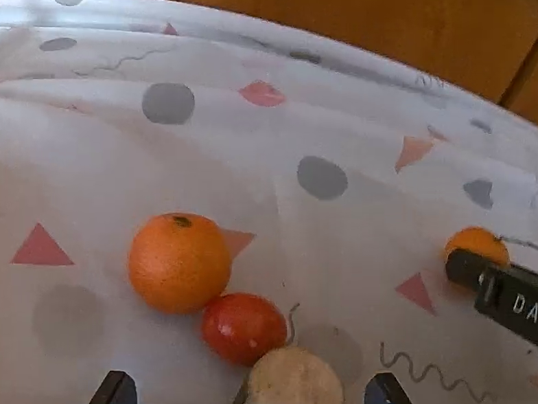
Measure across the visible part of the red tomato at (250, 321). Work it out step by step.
Real span ≈ 2.8 cm
Opposite edges: (210, 350), (274, 304)
Span in the image = √((274 - 210)² + (350 - 304)²) = 79 px
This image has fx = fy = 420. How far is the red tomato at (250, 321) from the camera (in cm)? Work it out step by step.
Distance = focal length × real span / span in the image = 420 × 2.8 / 79 = 14.9 cm
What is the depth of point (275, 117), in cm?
24.1
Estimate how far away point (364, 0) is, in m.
0.323
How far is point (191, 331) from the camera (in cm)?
15.9
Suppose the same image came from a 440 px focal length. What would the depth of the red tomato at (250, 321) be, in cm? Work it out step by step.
Distance = focal length × real span / span in the image = 440 × 2.8 / 79 = 15.6 cm
